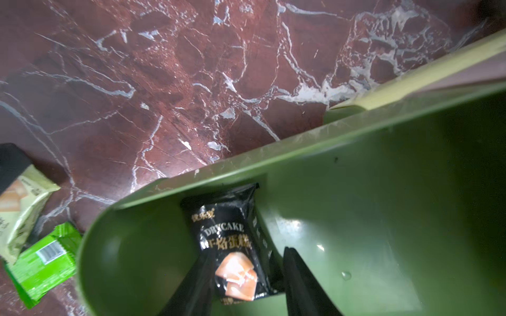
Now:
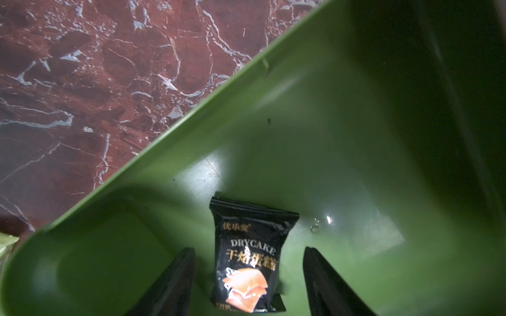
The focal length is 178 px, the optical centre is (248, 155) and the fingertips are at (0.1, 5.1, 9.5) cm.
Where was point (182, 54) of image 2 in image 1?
[251, 59]
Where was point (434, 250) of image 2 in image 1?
out of view
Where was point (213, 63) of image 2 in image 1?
[277, 76]
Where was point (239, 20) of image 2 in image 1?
[315, 40]
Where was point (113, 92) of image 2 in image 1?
[177, 78]
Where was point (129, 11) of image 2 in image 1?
[213, 6]
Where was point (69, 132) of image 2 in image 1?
[127, 103]
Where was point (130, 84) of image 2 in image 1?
[194, 74]
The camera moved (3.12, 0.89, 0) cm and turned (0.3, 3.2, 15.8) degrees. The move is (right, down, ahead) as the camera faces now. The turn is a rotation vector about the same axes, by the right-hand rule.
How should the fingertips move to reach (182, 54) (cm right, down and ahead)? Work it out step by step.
In image 1: (251, 59)
Lens distortion: small
With the camera's turn undone = (251, 59) rotated by (-0.3, -3.2, -15.8) degrees = (215, 64)
Parallax in x = 215 - 182 = 33 px
Pixels from centre = 215 - 248 = -33 px
Depth = (focal length · move right - pixels from centre · move ahead) / parallax = (178 · 3.12 - (-33) · 0) / 33 = (555.36 - 0) / 33 = 555.36 / 33 = 16.8 cm
Right of the camera ≈ -6.2 cm
Down from the camera ≈ -8.9 cm
Offset = (right, down, depth) - fingertips = (-6.2, -8.9, 16.8) - (0.1, 5.1, 9.5) = (-6.3, -14.0, 7.3) cm
Would closing now pinch that exact spot? no
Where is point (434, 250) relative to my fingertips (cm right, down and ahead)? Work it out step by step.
In image 1: out of view, so can't triangulate
Depth by eye ≈ 11.9 cm
Right of the camera ≈ 12.4 cm
Down from the camera ≈ 5.9 cm
Offset = (right, down, depth) - fingertips = (12.4, 5.9, 11.9) - (0.1, 5.1, 9.5) = (12.3, 0.8, 2.4) cm
Would closing now pinch that exact spot? no
